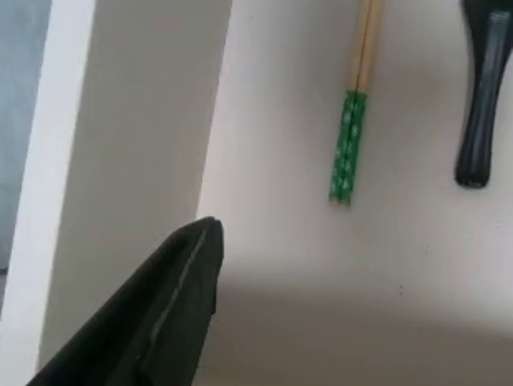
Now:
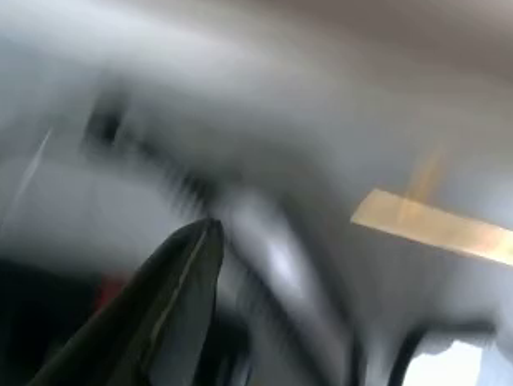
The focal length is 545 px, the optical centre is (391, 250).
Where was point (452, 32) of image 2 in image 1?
[350, 313]
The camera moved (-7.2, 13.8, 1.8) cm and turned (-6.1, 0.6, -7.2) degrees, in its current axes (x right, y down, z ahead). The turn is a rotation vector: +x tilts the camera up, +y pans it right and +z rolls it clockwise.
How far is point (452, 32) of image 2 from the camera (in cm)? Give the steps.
Same point in image 1: (350, 313)
Lens distortion: small
Corrected for the turn = (350, 313) rotated by (6.1, -0.6, 7.2) degrees = (341, 249)
Parallax in y = 249 - 32 = 217 px
Pixels from centre = 249 - 250 = -1 px
Depth = (focal length * move down - pixels from centre * move ahead) / parallax = (545 * 13.8 - (-1) * 1.8) / 217 = (7521 - (-1.8)) / 217 = 7522.8 / 217 = 34.7 cm
